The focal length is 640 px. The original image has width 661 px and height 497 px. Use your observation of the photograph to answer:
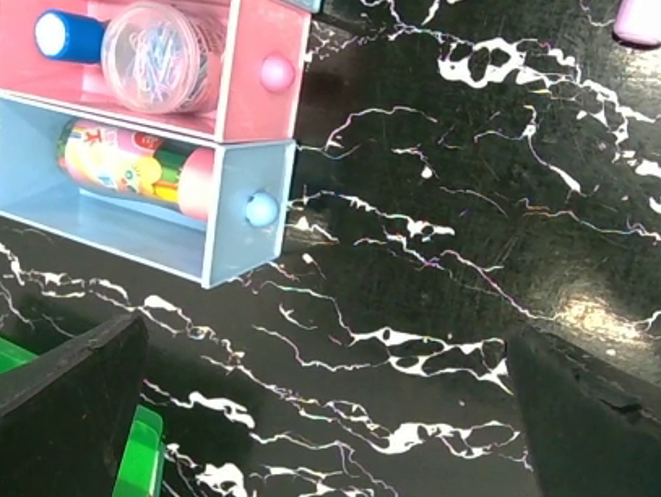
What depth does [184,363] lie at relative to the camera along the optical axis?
1.439 feet

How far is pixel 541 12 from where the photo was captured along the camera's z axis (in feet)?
1.019

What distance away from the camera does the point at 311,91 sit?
0.368m

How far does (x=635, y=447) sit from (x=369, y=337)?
0.954 feet

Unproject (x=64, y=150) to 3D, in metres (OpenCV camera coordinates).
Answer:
(-0.162, -0.060, 0.385)

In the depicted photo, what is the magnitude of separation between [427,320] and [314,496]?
146 millimetres

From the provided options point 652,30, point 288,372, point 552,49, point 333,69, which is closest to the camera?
point 652,30

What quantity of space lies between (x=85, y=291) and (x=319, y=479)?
0.715 ft

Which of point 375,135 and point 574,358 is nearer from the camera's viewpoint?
point 574,358

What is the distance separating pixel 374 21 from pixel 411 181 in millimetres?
89

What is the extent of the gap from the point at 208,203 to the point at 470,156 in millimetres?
145

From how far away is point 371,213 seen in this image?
36.4cm

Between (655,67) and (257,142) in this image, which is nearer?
(655,67)

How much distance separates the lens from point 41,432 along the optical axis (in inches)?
3.80

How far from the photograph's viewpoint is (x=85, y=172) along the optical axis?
1.272 feet

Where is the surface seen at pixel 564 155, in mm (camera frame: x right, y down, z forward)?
(117, -47, 317)

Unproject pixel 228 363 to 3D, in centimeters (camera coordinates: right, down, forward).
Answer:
(-6.8, 7.6, 42.3)

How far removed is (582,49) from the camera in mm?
306

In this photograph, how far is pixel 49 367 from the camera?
0.106m

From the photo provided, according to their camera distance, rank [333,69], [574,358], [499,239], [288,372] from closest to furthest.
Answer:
[574,358]
[499,239]
[333,69]
[288,372]

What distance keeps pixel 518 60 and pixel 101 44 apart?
0.226 meters

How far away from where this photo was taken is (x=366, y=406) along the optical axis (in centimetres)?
38.5

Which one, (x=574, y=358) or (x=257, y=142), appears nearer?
(x=574, y=358)
